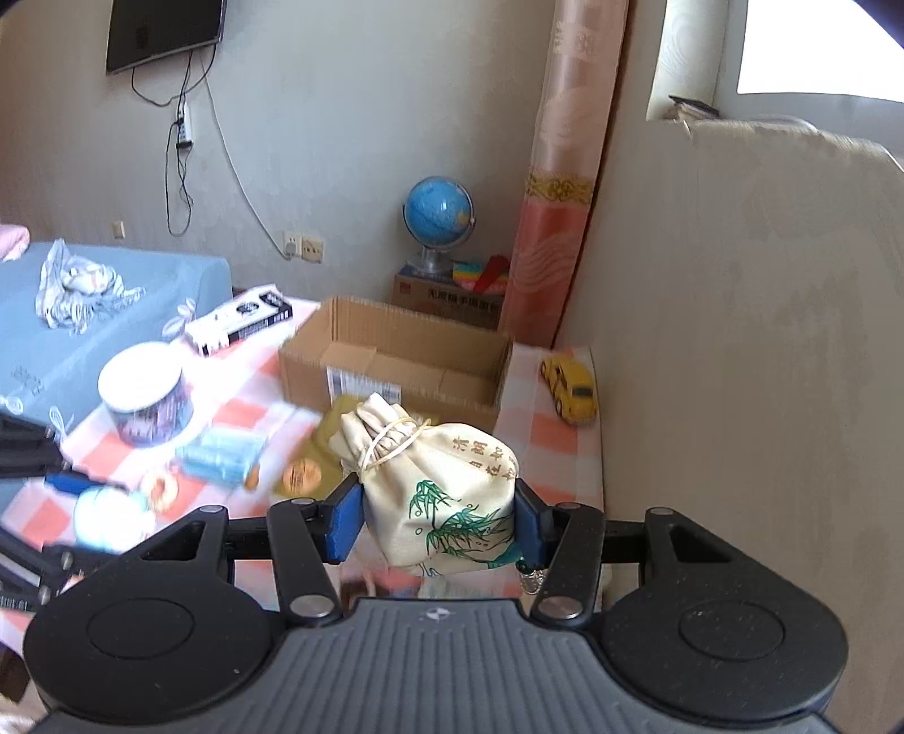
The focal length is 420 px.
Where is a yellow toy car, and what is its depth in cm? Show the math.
Position in the image: (569, 380)
Endpoints: (552, 396), (592, 379)
Apparent span = √((592 - 552)² + (396 - 379)²) = 43 px
True span ≈ 5.3 cm
Distance = focal length · true span / apparent span = 420 · 5.3 / 43 = 51.8 cm
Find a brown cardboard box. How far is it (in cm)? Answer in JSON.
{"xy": [440, 368], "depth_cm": 51.4}
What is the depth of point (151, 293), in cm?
78.0
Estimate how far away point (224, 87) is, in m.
1.11
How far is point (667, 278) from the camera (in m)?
0.35
